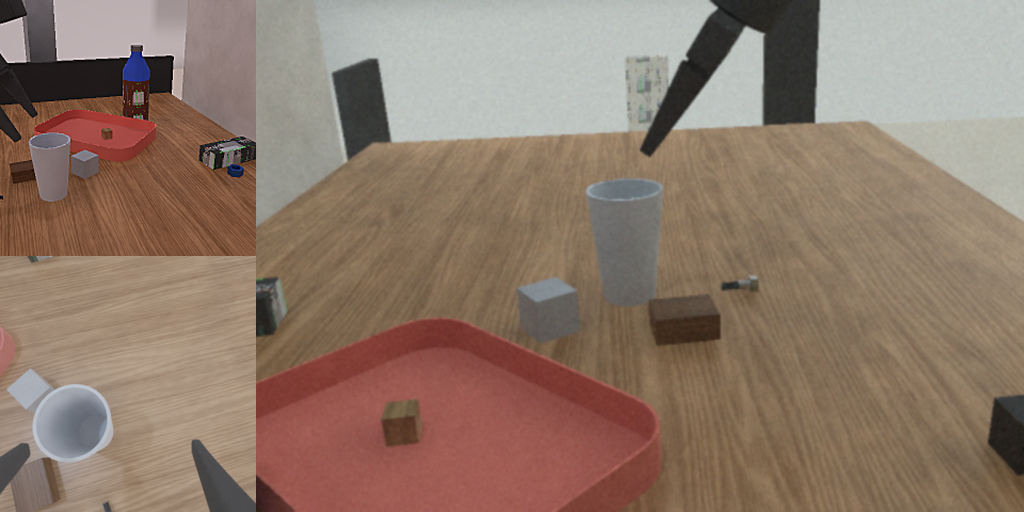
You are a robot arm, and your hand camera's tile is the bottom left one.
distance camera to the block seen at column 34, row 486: 9.7 inches.
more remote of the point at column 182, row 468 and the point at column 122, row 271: The point at column 122, row 271.
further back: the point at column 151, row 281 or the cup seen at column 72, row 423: The point at column 151, row 281.
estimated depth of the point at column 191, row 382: 11.7 inches.
